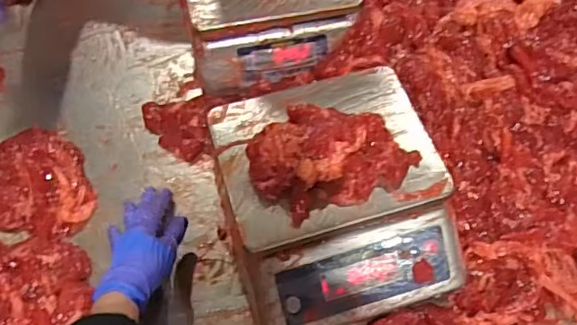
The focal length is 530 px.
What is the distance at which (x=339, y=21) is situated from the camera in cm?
71.2

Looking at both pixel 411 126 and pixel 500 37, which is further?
pixel 500 37

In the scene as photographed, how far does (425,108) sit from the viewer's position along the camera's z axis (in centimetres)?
65.1

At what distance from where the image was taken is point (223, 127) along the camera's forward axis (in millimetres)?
585

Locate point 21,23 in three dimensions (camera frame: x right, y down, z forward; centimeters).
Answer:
(-40.4, -20.8, 84.4)

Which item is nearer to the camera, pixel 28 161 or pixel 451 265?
pixel 451 265

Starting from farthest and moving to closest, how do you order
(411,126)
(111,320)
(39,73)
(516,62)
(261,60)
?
(39,73), (261,60), (516,62), (411,126), (111,320)

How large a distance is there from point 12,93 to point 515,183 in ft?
2.258

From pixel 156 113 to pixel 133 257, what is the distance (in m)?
0.256

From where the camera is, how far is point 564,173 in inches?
24.23

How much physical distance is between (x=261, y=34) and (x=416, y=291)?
37.7 cm

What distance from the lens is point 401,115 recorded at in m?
0.594

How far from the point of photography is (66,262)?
626mm

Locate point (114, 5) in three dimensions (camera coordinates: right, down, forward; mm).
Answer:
(-268, -239, 855)

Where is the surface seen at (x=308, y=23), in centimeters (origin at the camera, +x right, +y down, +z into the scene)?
(2.6, -17.8, 71.0)

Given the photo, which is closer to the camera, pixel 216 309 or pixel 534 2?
pixel 216 309

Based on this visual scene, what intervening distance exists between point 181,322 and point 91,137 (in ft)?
0.957

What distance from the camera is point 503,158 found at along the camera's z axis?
627 millimetres

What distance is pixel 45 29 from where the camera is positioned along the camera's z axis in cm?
82.0

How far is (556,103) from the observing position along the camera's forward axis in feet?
2.072

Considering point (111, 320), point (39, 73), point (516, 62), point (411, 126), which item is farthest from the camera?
point (39, 73)

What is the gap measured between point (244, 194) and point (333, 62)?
250 millimetres

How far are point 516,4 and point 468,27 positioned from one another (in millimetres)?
65
